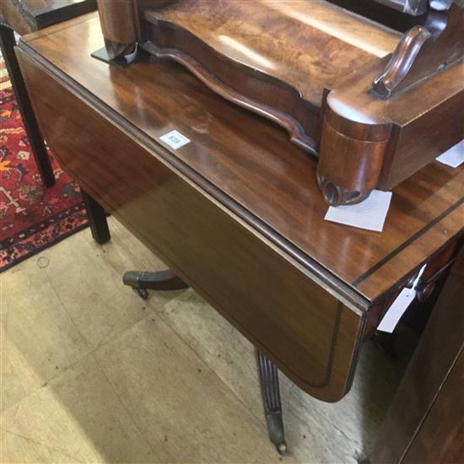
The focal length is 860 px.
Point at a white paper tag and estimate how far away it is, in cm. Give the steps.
Position in the image: (399, 306)
Edge pixels: (382, 331), (426, 265)
Apparent size = √((426 − 382)² + (331 − 265)²) = 79 px
Real size ≈ 12.0 cm
Depth = focal length × real size ÷ apparent size = 860 × 12.0 ÷ 79 = 130.6 cm
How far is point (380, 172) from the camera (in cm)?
124.9
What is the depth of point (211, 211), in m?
1.366
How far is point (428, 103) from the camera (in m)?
1.234
